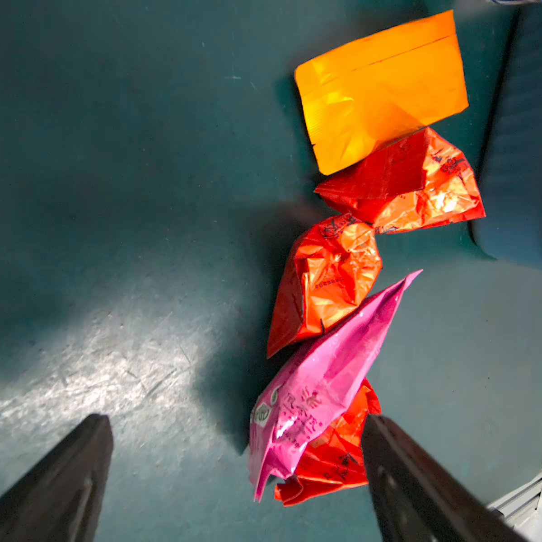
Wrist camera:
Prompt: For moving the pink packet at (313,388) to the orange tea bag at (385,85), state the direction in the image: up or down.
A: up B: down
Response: A

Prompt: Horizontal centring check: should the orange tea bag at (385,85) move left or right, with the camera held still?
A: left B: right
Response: A

